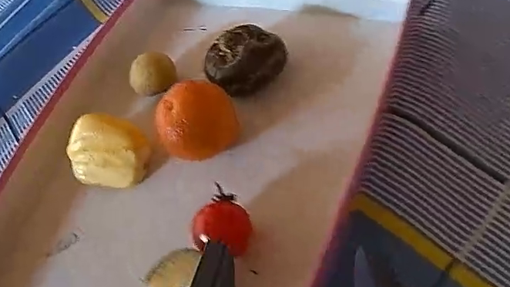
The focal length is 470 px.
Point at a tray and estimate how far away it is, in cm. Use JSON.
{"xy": [65, 251], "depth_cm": 22.5}
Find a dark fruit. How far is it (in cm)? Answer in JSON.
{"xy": [246, 57], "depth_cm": 23.7}
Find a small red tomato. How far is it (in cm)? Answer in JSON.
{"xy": [224, 221], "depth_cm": 18.8}
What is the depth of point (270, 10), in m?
0.290
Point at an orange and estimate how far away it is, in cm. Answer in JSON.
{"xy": [194, 116], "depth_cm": 21.4}
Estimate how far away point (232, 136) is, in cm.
22.8
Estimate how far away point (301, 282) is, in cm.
18.9
